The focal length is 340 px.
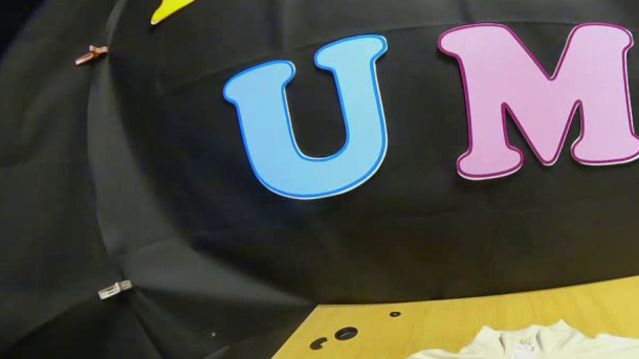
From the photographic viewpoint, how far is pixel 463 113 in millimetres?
516

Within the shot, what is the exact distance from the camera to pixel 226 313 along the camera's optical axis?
2.722ft

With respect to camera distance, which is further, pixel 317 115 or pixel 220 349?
pixel 220 349

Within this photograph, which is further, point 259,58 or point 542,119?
point 259,58

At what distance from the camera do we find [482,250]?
1.891 feet

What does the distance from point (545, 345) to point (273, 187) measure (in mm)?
602

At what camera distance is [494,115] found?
48.9cm

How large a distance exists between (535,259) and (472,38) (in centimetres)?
49.7

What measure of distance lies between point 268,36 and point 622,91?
2.192ft

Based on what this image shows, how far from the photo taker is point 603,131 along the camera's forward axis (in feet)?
1.33

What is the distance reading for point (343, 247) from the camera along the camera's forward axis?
2.285ft

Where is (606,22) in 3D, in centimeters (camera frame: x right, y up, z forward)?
(43.6, 34.9, 36.5)

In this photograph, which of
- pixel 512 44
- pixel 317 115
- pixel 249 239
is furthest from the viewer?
pixel 249 239

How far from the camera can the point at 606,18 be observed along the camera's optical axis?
1.191ft

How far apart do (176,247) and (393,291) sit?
0.58 metres

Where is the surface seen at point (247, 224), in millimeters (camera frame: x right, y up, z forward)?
(-168, -107, 751)

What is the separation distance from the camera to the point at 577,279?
51.4 centimetres

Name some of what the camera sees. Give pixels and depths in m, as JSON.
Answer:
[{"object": "wood-grain table", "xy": [625, 310], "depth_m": 0.375}]
